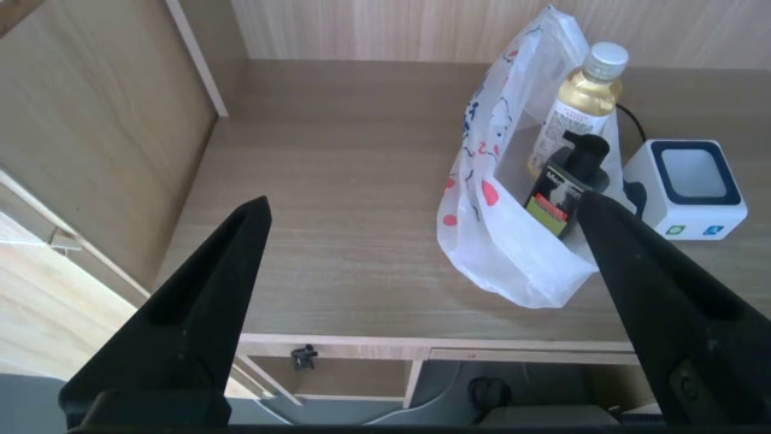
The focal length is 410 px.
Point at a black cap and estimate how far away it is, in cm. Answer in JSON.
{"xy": [593, 148], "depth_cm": 37.7}
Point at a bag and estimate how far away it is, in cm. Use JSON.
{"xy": [531, 267], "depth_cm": 38.0}
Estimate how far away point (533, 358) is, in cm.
52.5
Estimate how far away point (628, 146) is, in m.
0.556
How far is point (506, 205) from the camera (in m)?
0.374
